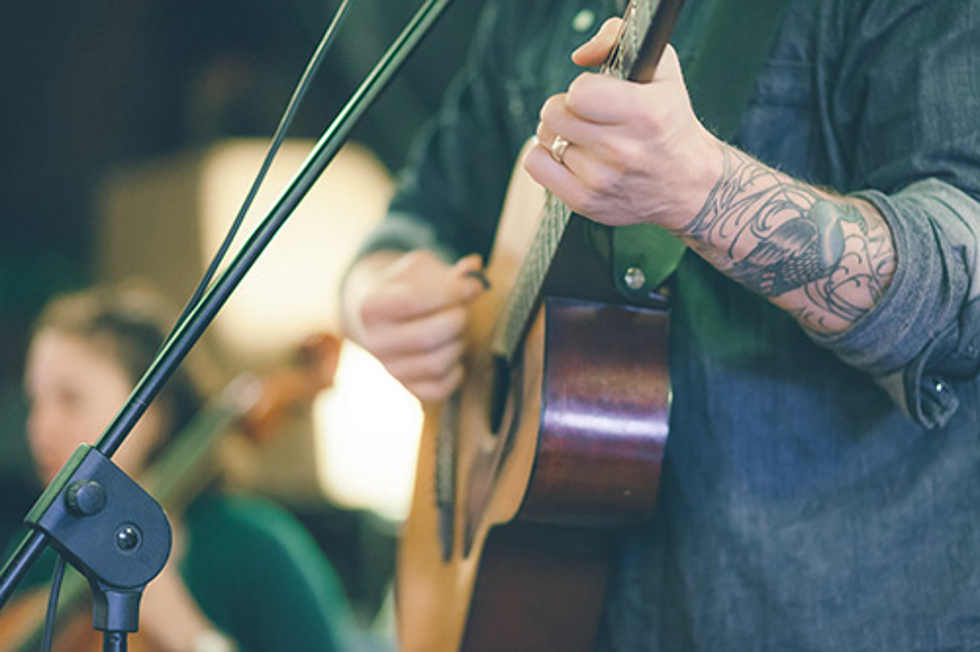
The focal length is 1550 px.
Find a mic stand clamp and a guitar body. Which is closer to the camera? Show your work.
Mic stand clamp: at (104, 537), depth ~ 87.1 cm
Guitar body: at (534, 461), depth ~ 100.8 cm
Depths: 87.1 < 100.8
Closer: mic stand clamp
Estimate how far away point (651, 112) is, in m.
0.829
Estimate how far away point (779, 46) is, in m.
1.041
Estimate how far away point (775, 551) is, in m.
0.995
